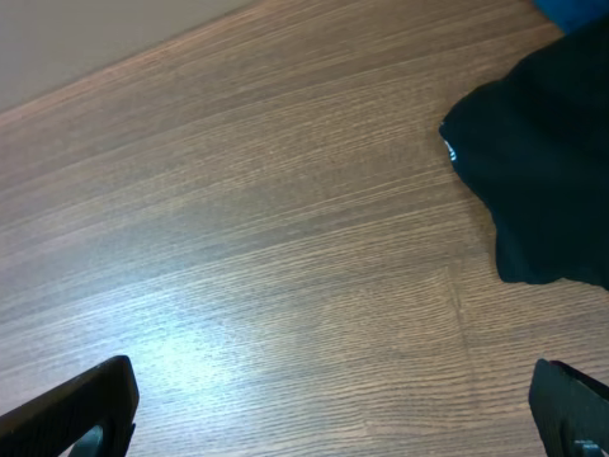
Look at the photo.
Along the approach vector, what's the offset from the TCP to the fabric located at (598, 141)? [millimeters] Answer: 187mm
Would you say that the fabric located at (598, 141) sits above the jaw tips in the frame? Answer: yes
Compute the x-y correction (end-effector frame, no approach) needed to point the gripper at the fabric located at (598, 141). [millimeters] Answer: right: 160mm; up: 13mm
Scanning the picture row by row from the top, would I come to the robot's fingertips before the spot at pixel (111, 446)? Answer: yes
